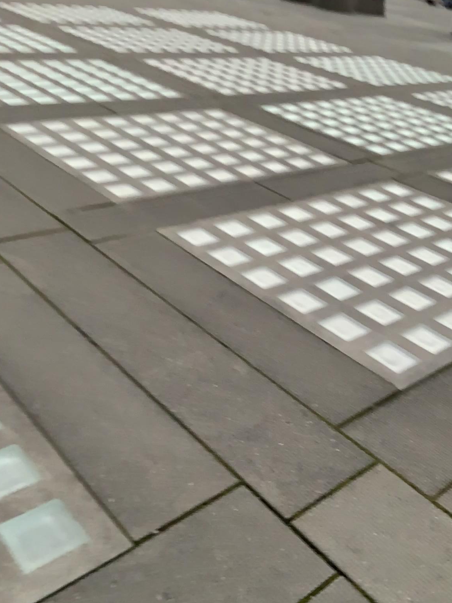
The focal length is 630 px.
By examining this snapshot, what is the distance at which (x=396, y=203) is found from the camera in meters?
4.44

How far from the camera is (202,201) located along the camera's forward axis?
4.01m

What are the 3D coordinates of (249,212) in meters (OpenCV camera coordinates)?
(0.15, -0.56, 3.93)

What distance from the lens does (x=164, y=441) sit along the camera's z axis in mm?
2079

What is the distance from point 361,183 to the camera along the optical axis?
4729 millimetres

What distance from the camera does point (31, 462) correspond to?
1939 millimetres

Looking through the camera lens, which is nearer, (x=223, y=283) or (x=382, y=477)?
(x=382, y=477)

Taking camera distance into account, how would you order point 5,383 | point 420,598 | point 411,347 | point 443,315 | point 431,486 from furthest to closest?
1. point 443,315
2. point 411,347
3. point 5,383
4. point 431,486
5. point 420,598

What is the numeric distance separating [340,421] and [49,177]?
2.71m

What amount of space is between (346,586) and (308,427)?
2.10ft

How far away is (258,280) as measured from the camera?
318 centimetres

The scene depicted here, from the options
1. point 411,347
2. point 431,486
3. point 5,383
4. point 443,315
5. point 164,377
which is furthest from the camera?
point 443,315

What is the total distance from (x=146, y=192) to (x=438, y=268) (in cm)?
186

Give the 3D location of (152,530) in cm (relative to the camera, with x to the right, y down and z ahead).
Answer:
(-21, 64, 176)

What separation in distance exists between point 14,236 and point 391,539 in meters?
2.40

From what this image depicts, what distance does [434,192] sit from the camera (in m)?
4.80

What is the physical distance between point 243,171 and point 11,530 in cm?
337

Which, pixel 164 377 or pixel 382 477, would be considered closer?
pixel 382 477

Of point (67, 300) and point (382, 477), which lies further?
point (67, 300)

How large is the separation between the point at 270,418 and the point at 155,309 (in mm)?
839

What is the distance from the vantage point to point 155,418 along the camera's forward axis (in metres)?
2.18

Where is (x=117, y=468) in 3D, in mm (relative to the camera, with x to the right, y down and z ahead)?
(-337, 518, 1954)

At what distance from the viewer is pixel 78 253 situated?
3205 millimetres
